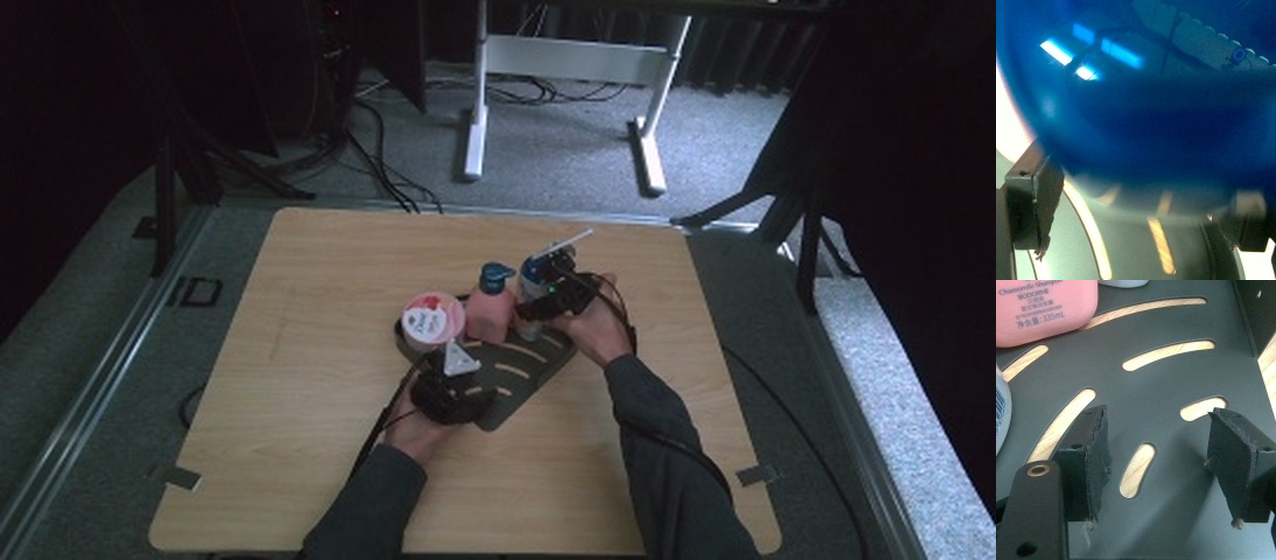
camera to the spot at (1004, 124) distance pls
about 97 mm

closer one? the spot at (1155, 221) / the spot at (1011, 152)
the spot at (1011, 152)

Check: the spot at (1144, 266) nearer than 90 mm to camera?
no

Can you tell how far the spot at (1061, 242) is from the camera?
about 163 mm

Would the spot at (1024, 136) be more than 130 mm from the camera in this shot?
no

